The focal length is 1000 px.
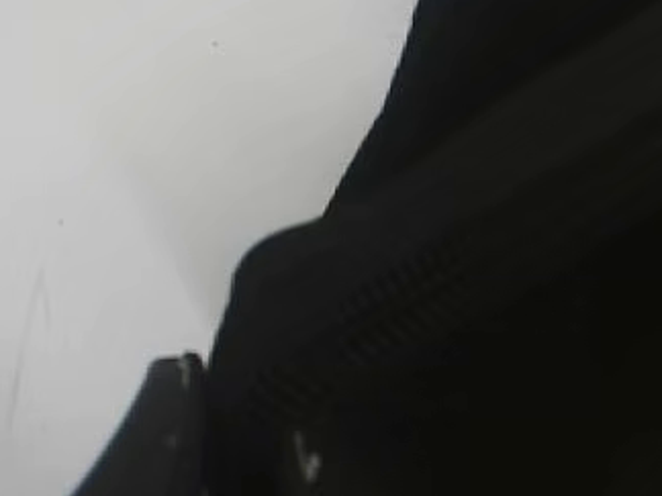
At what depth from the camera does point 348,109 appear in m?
0.37

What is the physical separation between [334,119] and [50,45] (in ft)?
0.38

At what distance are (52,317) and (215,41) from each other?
133 mm

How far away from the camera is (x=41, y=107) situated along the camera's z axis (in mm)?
361

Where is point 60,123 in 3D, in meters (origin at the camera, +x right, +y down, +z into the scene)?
(-0.099, -0.045, 0.358)

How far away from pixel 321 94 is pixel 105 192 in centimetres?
9.0

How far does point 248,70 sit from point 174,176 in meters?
0.06

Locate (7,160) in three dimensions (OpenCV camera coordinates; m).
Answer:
(-0.115, -0.031, 0.347)

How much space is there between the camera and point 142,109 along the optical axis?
365 mm

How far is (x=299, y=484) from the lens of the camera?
9.0 centimetres

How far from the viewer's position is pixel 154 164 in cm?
35.1

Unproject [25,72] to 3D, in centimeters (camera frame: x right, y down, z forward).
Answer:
(-11.6, -6.7, 37.0)

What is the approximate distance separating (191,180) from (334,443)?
0.844ft

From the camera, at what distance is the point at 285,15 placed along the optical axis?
0.40 meters

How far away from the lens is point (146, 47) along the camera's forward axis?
382 mm

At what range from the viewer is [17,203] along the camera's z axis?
0.34m

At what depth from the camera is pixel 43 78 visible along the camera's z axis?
0.37 m

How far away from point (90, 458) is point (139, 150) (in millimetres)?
115
